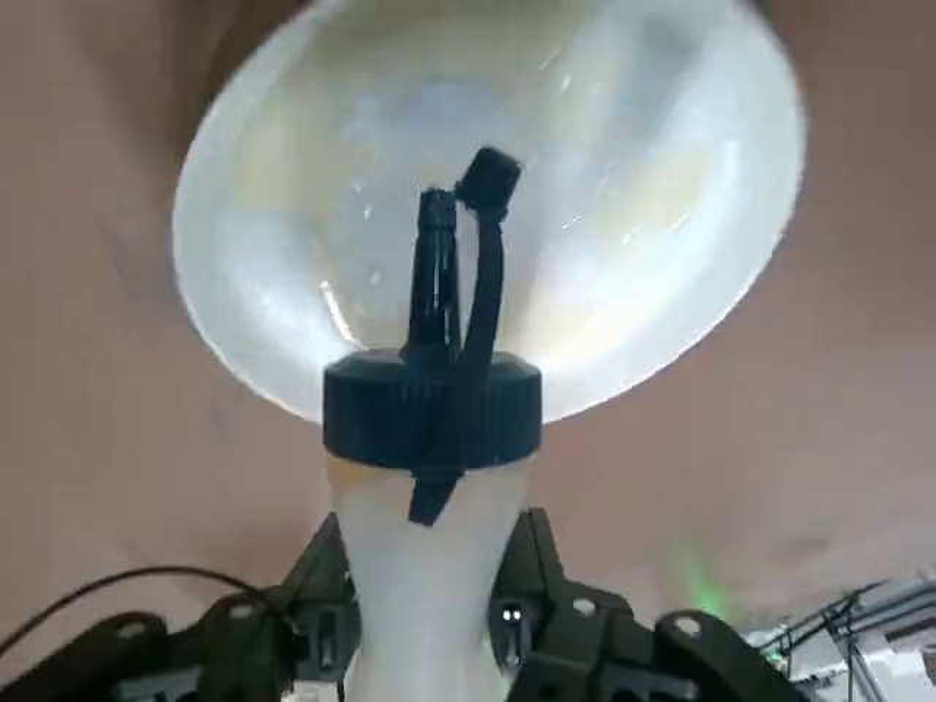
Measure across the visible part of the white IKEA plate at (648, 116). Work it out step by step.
Actual size ≈ 17.3 cm
Edge pixels: (174, 210), (791, 210)
Apparent size = 791 − 174 = 617 px
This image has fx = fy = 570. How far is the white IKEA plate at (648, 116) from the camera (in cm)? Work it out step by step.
Depth = focal length × actual size ÷ apparent size = 570 × 17.3 ÷ 617 = 16.0 cm
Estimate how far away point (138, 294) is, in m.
0.18
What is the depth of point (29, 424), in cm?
22.0
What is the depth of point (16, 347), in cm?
18.8
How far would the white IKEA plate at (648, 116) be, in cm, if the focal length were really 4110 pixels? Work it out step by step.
Depth = focal length × actual size ÷ apparent size = 4110 × 17.3 ÷ 617 = 115.2 cm
